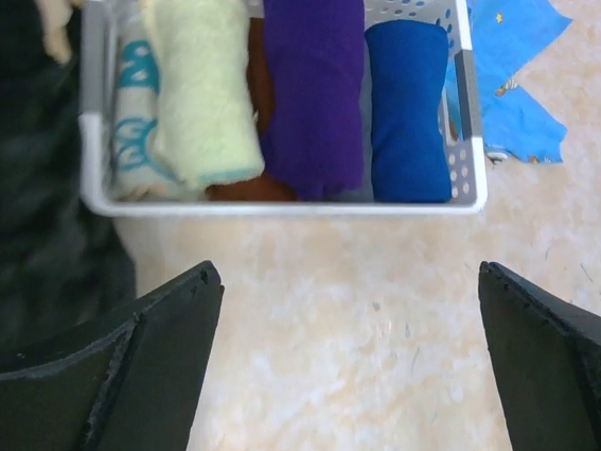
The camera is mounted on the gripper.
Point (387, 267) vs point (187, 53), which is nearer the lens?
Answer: point (187, 53)
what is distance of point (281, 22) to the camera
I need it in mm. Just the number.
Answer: 320
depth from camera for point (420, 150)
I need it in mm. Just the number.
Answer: 373
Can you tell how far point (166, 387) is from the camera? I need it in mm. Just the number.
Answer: 109
